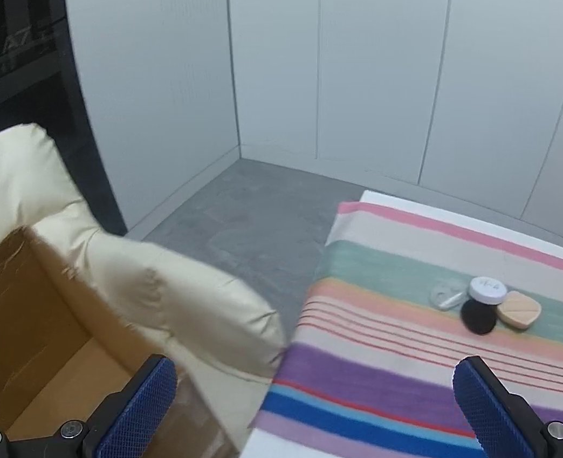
What distance separates point (235, 294) from the camera?

Roughly 35.0 centimeters.

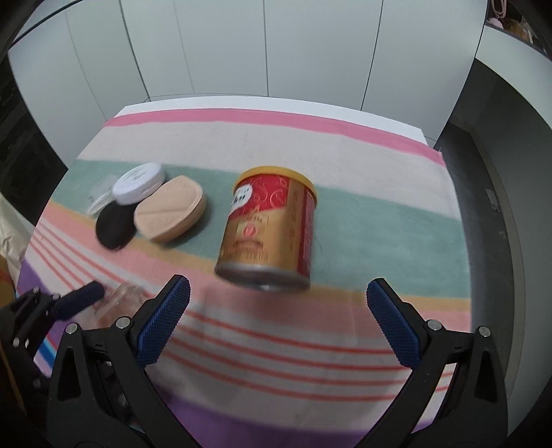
What distance separates point (166, 91) from the camera?

Roughly 105.3 centimeters.

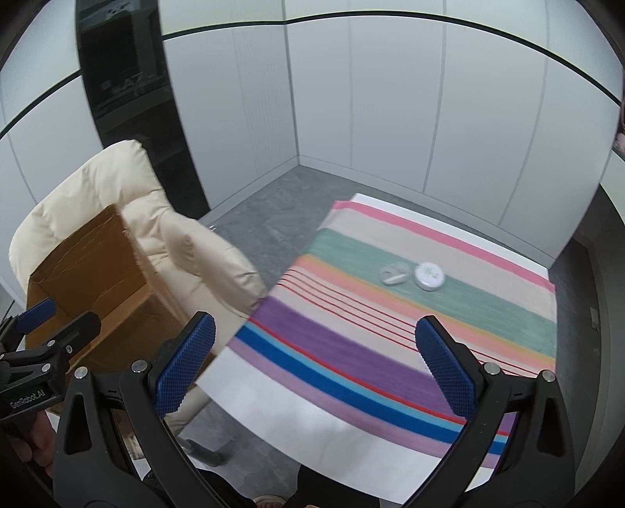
What distance separates point (423, 389) from the camera?

Roughly 26.7 centimeters.

